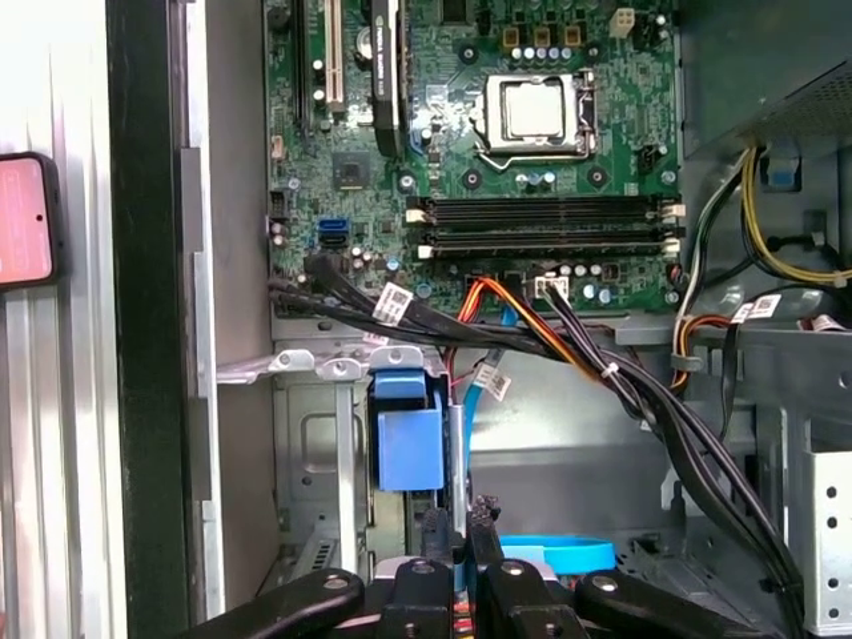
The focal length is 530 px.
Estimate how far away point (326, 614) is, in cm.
9.7
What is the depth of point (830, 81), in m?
0.221
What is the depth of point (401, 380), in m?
0.170
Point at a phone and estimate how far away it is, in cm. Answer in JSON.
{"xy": [24, 220], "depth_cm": 31.1}
